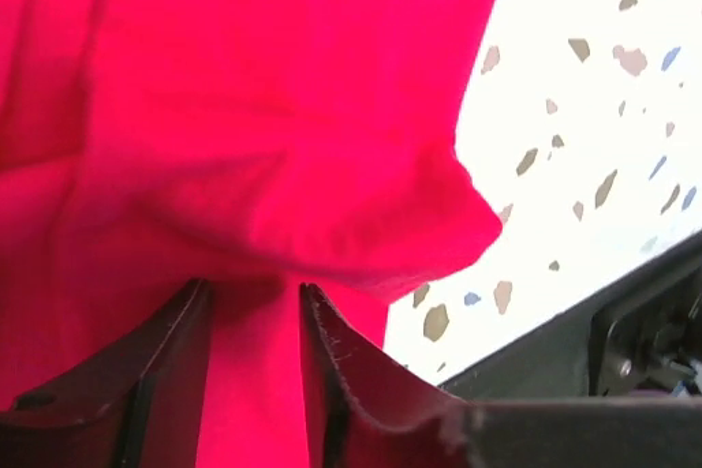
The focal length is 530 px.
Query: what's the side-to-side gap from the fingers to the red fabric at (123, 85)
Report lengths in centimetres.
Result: The off-center distance of the red fabric at (123, 85) from the gripper centerline is 2.7 centimetres left.
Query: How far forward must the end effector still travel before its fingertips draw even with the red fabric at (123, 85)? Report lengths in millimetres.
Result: Along the tool axis, the red fabric at (123, 85) sits beyond the tool tip by 20 millimetres.
